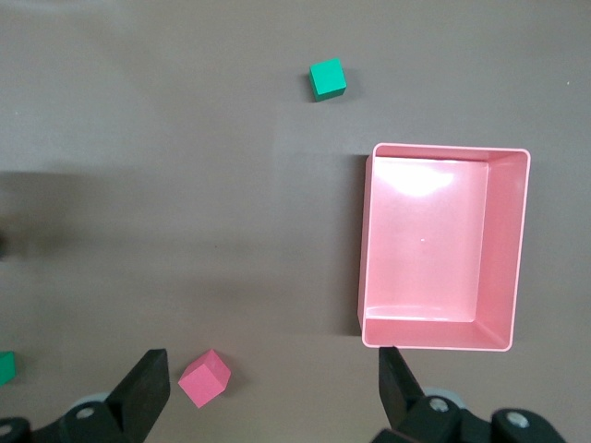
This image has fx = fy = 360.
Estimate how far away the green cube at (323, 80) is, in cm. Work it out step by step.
Actual size ≈ 5.3 cm
Edges: (311, 84), (343, 74)
Apparent size = sqrt((343 - 311)^2 + (84 - 74)^2) = 34 px
Distance = focal length * actual size / apparent size = 360 * 5.3 / 34 = 56.1 cm
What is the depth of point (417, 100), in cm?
62.5
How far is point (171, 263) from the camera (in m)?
0.65
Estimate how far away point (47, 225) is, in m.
0.65
